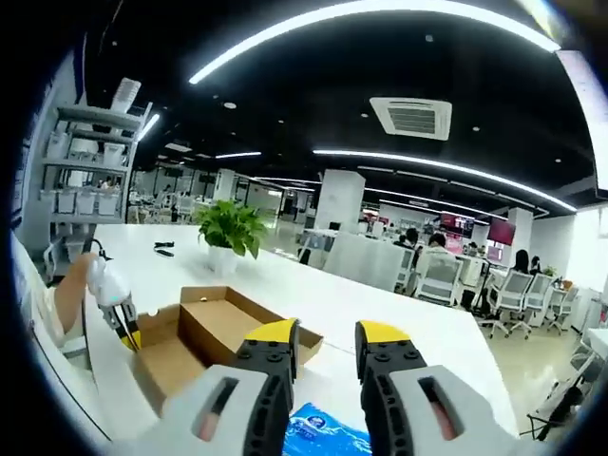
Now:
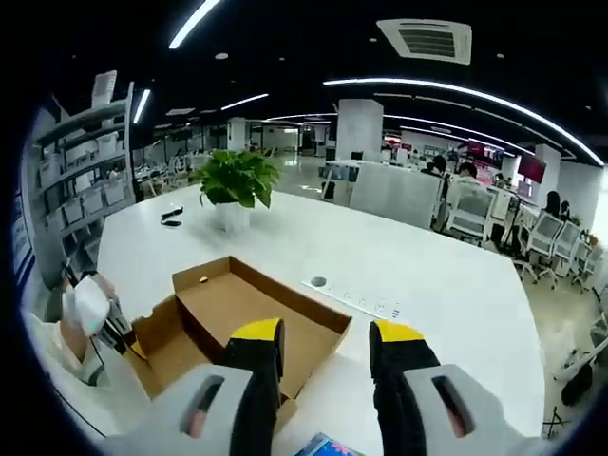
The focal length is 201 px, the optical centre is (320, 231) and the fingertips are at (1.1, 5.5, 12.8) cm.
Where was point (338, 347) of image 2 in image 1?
[312, 359]
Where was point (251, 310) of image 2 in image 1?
[244, 327]
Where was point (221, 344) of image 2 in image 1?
[230, 348]
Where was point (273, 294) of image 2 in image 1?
[261, 320]
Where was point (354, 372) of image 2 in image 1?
[325, 384]
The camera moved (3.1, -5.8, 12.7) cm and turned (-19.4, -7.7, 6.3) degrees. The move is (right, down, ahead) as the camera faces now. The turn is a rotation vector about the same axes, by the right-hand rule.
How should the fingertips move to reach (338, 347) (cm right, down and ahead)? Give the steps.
In image 1: (312, 359)
Lens distortion: too large to triangulate
Depth by eye: about 29.1 cm
Right of the camera: about 3.0 cm
Down from the camera: about 19.2 cm
Offset = (right, down, depth) - fingertips = (3.0, 19.2, 29.1) - (1.1, 5.5, 12.8) = (1.9, 13.7, 16.3) cm
Is that point where the fingertips would close? no
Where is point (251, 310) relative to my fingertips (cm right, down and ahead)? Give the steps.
In image 1: (244, 327)
Lens distortion: too large to triangulate
Depth by eye: about 32.3 cm
Right of the camera: about -12.3 cm
Down from the camera: about 14.1 cm
Offset = (right, down, depth) - fingertips = (-12.3, 14.1, 32.3) - (1.1, 5.5, 12.8) = (-13.4, 8.6, 19.5) cm
Is that point where the fingertips would close? no
